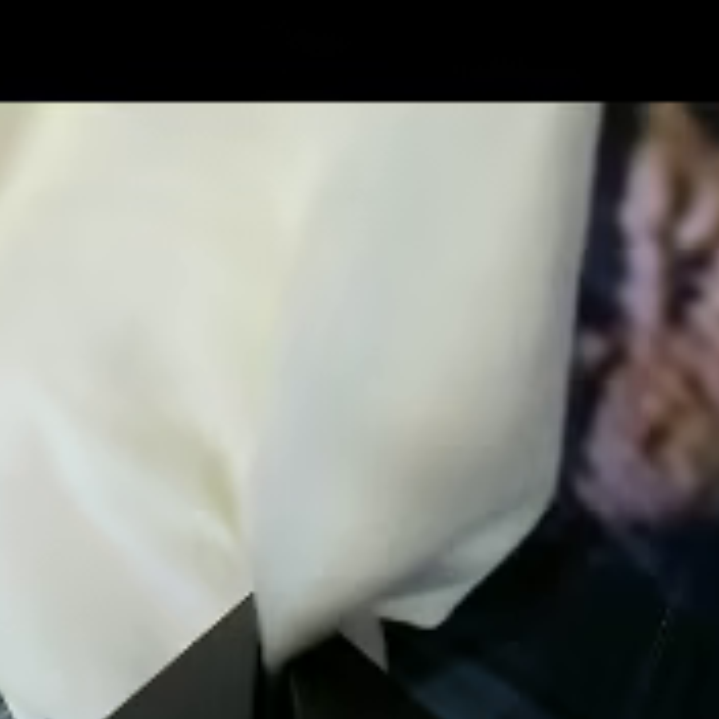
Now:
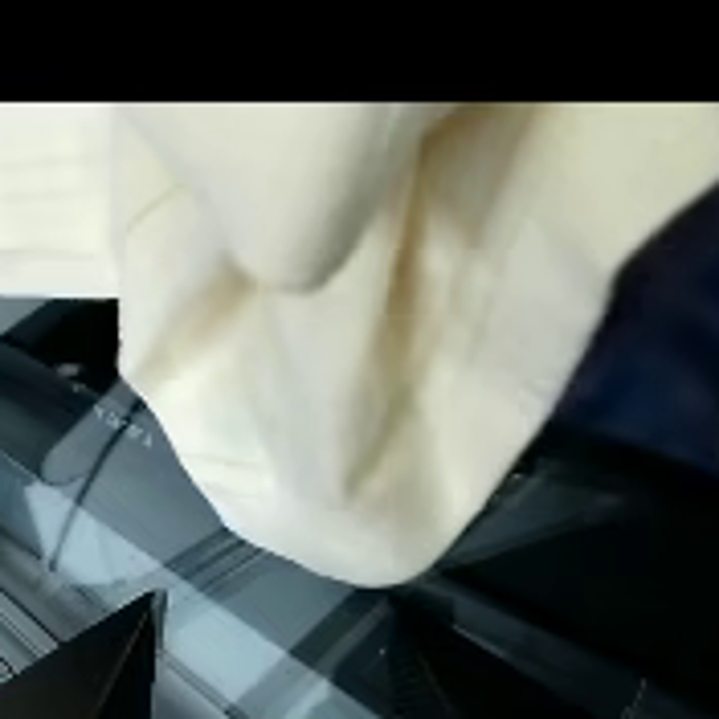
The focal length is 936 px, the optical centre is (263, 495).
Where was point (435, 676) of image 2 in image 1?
on the gripper
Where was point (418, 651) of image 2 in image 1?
on the gripper
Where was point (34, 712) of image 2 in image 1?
on the gripper
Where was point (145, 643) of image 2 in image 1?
on the gripper
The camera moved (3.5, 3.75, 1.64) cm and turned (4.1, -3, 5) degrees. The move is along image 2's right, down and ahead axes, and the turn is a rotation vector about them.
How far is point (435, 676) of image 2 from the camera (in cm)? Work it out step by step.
Match in image 1: it moves with the camera, so can't triangulate
Depth ≈ 16.1 cm
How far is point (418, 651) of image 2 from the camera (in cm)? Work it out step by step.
Match in image 1: it moves with the camera, so can't triangulate
Depth ≈ 17.1 cm
